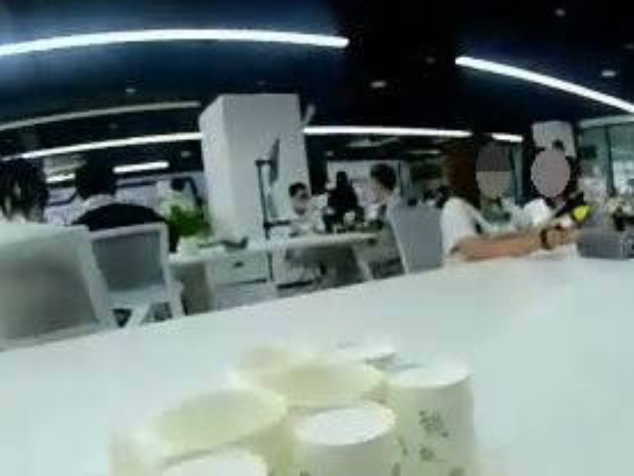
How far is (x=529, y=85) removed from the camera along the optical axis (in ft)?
16.636

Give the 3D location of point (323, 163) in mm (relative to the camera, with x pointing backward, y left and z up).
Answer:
(-5356, -79, 828)

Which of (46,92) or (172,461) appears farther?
(46,92)

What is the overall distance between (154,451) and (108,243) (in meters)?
1.995

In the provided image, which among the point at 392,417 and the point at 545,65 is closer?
the point at 392,417

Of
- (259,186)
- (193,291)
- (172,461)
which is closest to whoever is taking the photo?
(172,461)

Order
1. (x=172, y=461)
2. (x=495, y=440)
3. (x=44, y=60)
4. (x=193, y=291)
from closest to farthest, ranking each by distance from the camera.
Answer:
(x=172, y=461)
(x=495, y=440)
(x=193, y=291)
(x=44, y=60)

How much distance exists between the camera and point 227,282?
2.923 metres

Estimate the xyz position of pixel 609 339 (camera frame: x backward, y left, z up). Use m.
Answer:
(-0.545, -0.389, -0.120)

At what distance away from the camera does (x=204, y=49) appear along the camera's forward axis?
166.95 inches

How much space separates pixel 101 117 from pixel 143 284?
3.642m

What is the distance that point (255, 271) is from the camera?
307.0cm

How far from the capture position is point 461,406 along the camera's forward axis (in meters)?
0.257

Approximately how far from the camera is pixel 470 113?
519.6cm

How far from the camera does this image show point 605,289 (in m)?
0.838

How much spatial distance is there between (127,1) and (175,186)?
2486 mm

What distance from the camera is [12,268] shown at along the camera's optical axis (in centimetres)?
115.8

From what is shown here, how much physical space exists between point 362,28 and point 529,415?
429.8cm

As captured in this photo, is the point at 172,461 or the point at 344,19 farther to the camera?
the point at 344,19

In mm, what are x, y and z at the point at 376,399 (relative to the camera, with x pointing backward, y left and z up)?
(-262, -34, -90)

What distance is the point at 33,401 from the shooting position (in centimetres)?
51.9

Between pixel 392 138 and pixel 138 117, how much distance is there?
286.5 cm

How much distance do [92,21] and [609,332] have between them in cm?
394.8
